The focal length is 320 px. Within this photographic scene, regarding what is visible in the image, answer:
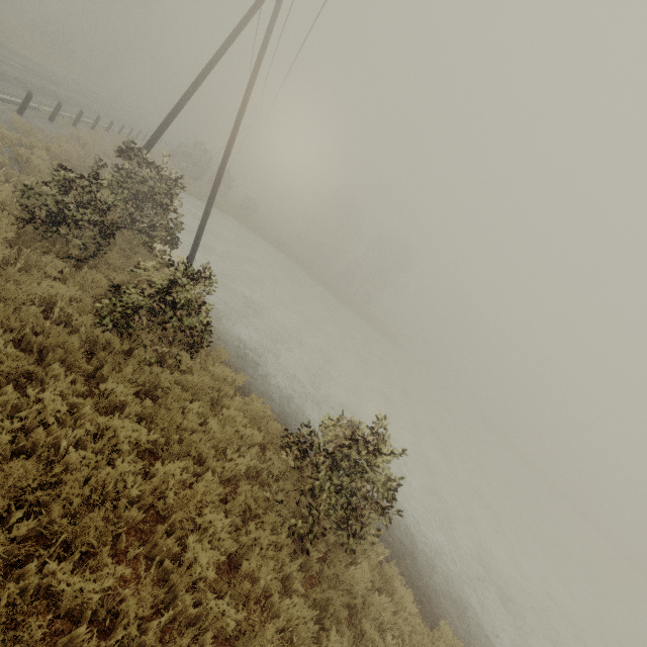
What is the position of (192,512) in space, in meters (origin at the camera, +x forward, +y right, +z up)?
(4.86, -1.97, -2.83)

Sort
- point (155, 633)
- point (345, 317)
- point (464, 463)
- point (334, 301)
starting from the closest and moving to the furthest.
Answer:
point (155, 633), point (464, 463), point (345, 317), point (334, 301)

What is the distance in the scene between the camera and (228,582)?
468cm

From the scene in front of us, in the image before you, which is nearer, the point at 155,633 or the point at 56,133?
the point at 155,633

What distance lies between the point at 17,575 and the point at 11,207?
7801mm

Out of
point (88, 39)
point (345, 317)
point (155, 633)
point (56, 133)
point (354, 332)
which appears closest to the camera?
point (155, 633)

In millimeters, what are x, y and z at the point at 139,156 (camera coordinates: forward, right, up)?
(9922, -5659, 5131)

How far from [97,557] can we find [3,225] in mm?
6583

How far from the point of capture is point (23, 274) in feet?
20.8

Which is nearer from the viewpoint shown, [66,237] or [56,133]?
[66,237]

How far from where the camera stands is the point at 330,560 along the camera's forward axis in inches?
246

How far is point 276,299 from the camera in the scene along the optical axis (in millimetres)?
21094

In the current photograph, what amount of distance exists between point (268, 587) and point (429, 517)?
8.51m

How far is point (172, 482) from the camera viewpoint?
469 cm

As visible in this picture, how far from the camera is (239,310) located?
14.2 m

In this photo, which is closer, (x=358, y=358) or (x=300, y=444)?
(x=300, y=444)

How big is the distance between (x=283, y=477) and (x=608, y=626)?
2312 centimetres

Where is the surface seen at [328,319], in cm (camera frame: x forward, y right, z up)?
(2873, 40, 31)

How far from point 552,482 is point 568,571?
34935mm

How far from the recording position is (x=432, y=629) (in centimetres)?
686
